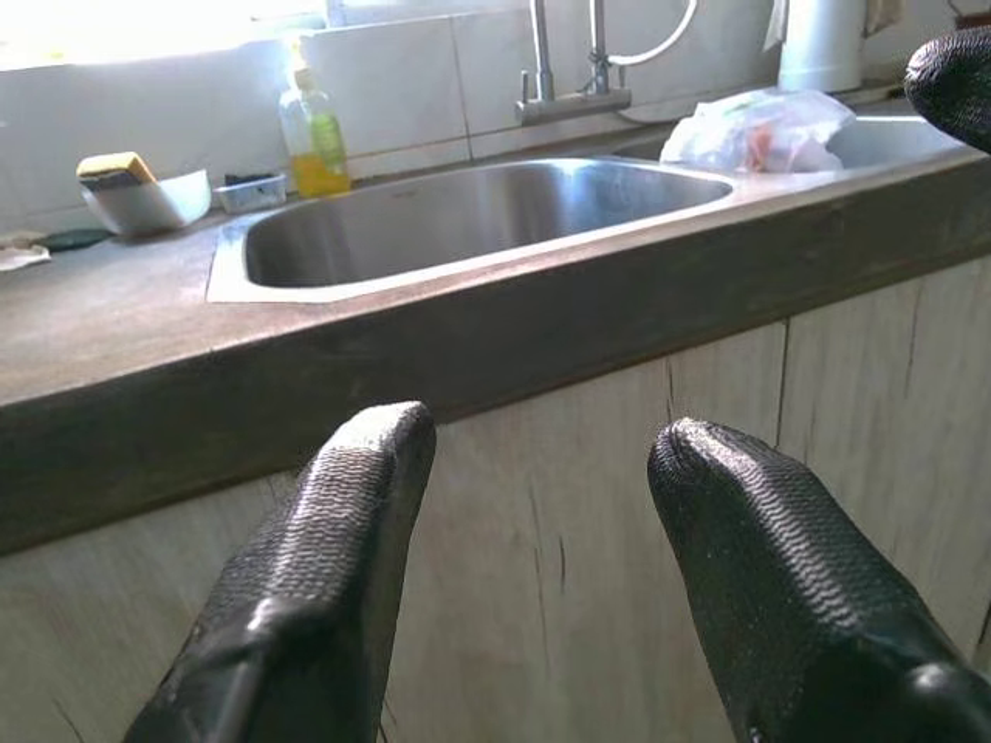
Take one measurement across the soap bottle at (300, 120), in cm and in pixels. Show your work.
Real size ≈ 6.5 cm
Edges: (282, 125), (333, 112)
Size in the image = √((333 − 282)² + (125 − 112)²) = 53 px
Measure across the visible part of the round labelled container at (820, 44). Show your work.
Real size ≈ 10.3 cm
Edges: (786, 42), (861, 47)
Size in the image = √((861 − 786)² + (47 − 42)²) = 75 px
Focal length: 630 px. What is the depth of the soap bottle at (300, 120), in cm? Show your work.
Depth = focal length × real size ÷ size in the image = 630 × 6.5 ÷ 53 = 77.3 cm
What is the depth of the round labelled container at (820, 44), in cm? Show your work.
Depth = focal length × real size ÷ size in the image = 630 × 10.3 ÷ 75 = 86.5 cm
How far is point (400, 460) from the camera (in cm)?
7.9
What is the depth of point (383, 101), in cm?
84.3
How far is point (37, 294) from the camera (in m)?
0.53
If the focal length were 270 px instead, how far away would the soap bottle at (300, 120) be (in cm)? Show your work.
Depth = focal length × real size ÷ size in the image = 270 × 6.5 ÷ 53 = 33.1 cm
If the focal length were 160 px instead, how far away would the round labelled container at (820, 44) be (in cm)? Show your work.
Depth = focal length × real size ÷ size in the image = 160 × 10.3 ÷ 75 = 22.0 cm
